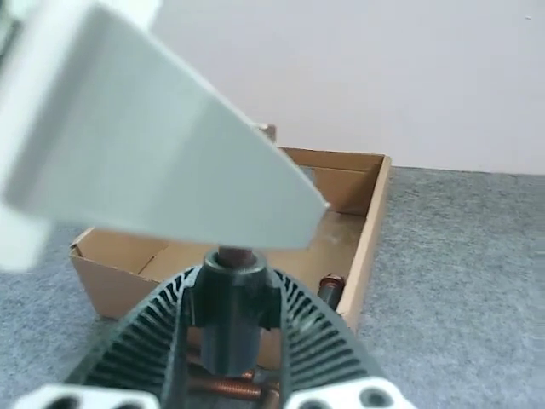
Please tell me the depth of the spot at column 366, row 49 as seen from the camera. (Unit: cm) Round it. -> About 39 cm from the camera.
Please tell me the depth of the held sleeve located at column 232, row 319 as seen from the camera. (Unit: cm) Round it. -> About 11 cm from the camera.
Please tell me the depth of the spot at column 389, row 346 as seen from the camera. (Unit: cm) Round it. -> About 25 cm from the camera.
